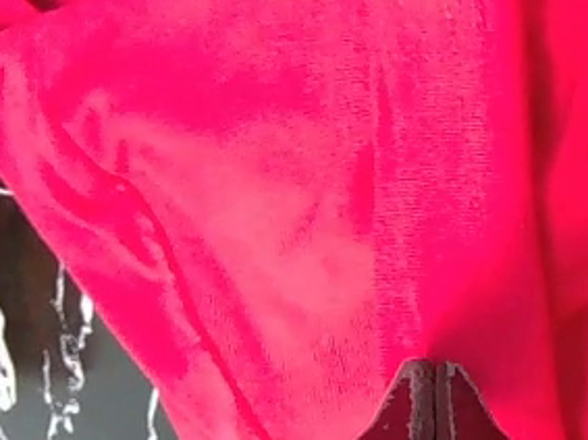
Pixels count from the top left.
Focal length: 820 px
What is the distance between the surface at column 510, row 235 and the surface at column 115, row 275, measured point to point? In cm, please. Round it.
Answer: About 13 cm
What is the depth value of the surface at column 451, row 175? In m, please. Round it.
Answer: About 0.14 m
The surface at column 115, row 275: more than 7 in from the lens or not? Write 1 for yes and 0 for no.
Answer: 1
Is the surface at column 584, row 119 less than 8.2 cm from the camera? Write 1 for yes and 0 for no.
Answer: 0
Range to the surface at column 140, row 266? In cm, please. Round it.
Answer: About 23 cm
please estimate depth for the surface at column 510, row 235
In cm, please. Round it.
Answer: About 14 cm
